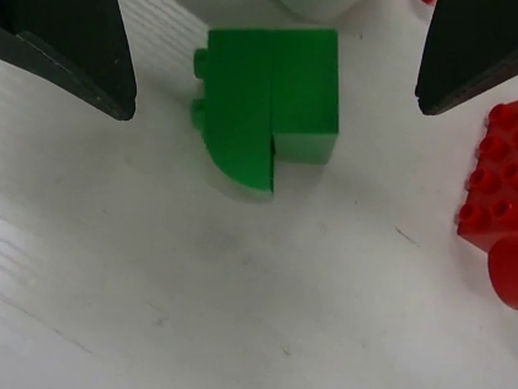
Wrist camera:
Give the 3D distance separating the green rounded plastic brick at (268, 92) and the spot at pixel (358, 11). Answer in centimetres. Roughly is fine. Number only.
8
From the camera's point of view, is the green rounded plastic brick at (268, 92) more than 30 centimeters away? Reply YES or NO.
NO
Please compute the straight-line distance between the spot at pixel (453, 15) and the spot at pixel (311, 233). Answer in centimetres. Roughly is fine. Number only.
9
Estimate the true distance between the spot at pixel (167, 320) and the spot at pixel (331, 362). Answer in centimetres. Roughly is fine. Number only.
6
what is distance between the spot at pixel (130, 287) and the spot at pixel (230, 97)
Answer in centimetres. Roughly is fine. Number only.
7
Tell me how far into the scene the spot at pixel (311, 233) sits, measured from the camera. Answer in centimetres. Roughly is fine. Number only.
18
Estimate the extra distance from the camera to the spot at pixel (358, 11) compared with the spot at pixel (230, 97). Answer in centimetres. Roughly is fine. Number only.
6
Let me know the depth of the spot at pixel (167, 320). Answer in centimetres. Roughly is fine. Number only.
16
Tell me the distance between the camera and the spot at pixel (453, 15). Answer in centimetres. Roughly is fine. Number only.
12
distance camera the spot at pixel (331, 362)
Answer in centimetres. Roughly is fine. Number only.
18
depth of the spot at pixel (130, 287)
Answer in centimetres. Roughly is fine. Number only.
15
